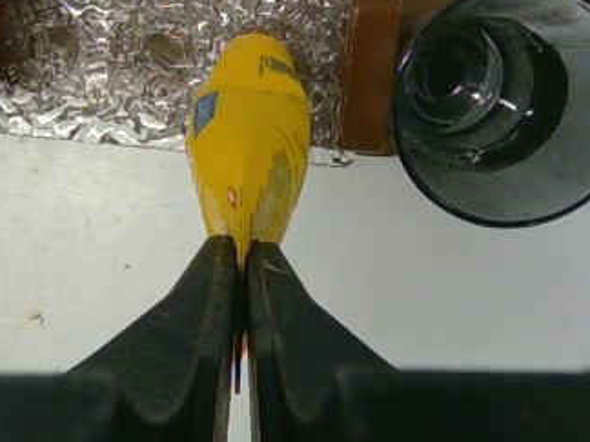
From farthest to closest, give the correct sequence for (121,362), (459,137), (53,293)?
1. (53,293)
2. (459,137)
3. (121,362)

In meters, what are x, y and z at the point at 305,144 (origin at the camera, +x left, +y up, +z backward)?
(-0.003, 0.020, -0.186)

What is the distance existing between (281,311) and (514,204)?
0.564ft

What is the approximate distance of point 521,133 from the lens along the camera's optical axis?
0.297 meters

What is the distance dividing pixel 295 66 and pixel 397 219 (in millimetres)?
144

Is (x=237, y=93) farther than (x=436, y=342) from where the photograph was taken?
No

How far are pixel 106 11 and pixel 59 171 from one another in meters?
0.137

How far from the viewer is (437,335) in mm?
412

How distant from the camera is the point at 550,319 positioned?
1.348ft

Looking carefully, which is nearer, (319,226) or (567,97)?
(567,97)

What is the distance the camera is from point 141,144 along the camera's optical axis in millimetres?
278

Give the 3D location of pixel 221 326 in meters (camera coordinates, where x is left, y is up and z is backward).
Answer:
(0.010, -0.015, -0.100)

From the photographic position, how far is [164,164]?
0.376 metres

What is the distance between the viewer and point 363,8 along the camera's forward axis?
0.837 feet

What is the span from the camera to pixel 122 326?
0.404 metres

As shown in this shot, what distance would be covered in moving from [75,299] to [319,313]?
0.322 meters

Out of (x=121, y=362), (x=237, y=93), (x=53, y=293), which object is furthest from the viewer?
(x=53, y=293)

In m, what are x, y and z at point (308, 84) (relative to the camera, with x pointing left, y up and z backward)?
(-0.005, 0.052, -0.272)

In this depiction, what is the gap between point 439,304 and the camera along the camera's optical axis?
0.406 meters

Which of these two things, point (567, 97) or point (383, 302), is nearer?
point (567, 97)

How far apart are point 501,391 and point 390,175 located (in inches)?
13.86

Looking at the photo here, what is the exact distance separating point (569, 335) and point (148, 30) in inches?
11.43

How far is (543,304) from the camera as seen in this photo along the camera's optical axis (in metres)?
0.408
